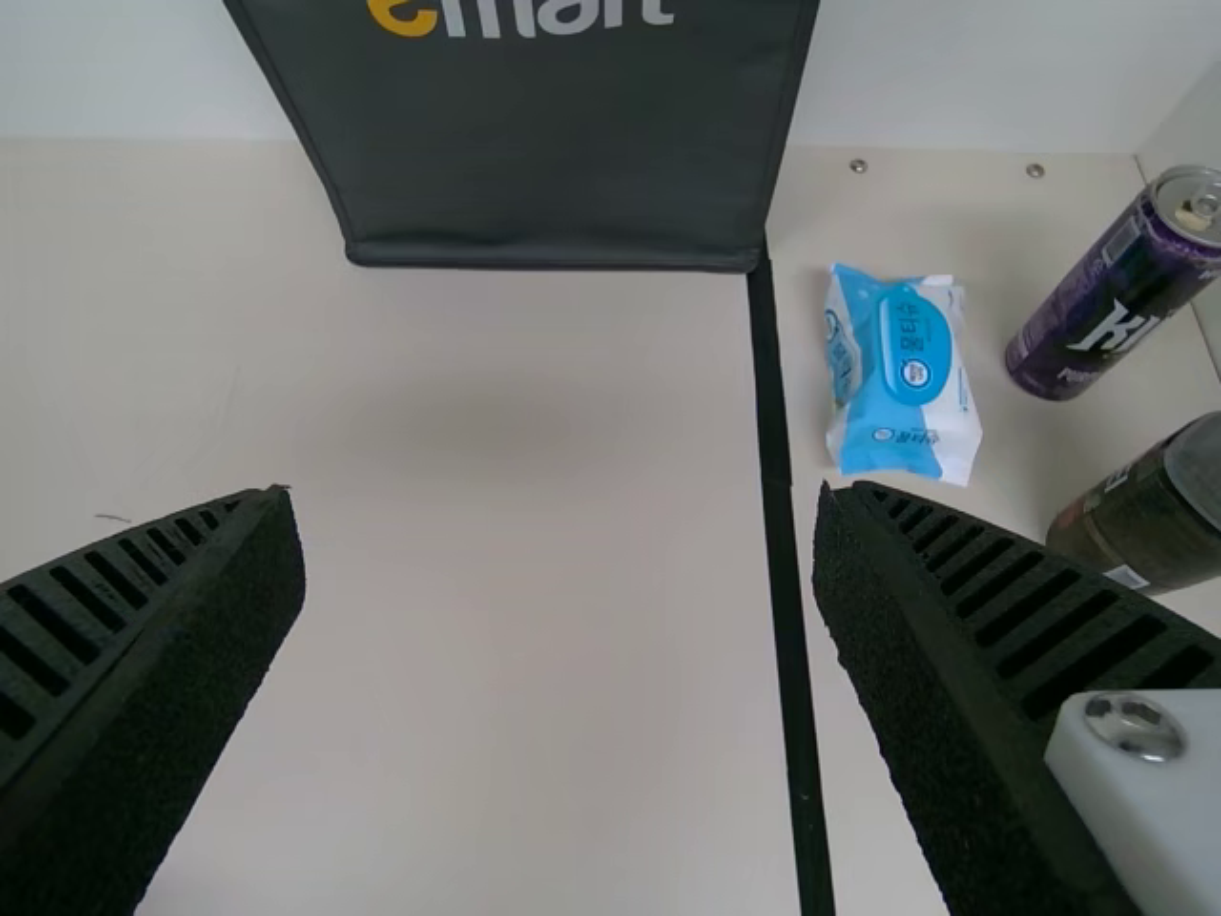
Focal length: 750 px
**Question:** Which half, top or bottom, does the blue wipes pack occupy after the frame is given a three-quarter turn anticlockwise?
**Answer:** bottom

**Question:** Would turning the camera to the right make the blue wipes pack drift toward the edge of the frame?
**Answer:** no

